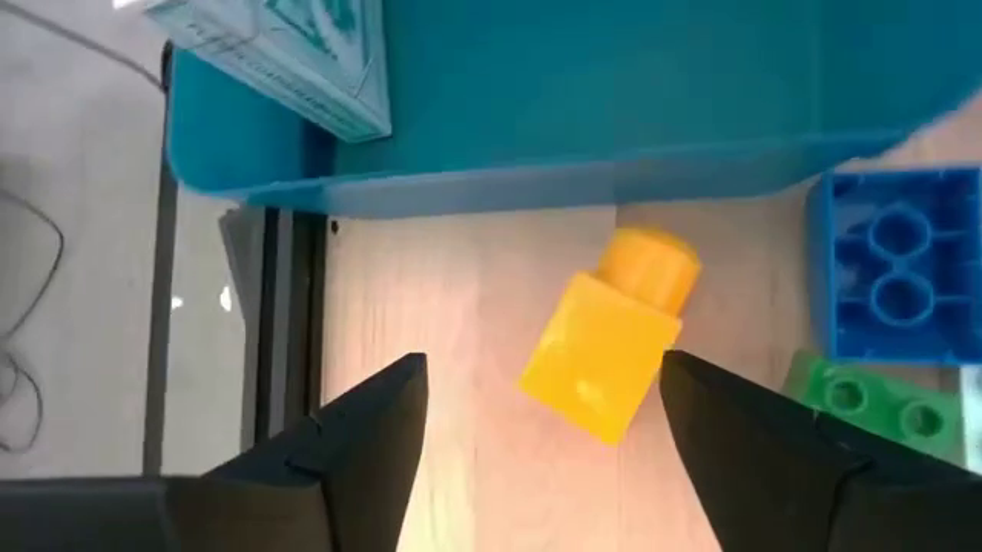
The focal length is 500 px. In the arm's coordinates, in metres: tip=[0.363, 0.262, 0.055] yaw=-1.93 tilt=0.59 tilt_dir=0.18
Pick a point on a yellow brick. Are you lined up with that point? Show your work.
Yellow brick: at (605, 341)
Where the gripper would land: (564, 365)
Offset right in the picture ≈ 0.011 m
Offset up in the picture ≈ 0.006 m
Picture right, in the arm's axes = (cos(yaw), sin(yaw)) = (cos(-1.93), sin(-1.93)) = (-0.352, -0.936)
Picture up, in the arm's axes = (-sin(yaw), cos(yaw)) = (0.936, -0.352)
Move = offset right × picture right + offset up × picture up = 0.011 × (-0.352, -0.936) + 0.006 × (0.936, -0.352) = (0.002, -0.012) m
New position = tip + move = (0.363, 0.262) + (0.002, -0.012) = (0.365, 0.250) m
Distance to move = √(0.002² + (-0.012)²) = 0.012 m
Lined up (within 0.02 m)? 0.012 < 0.02, so yes
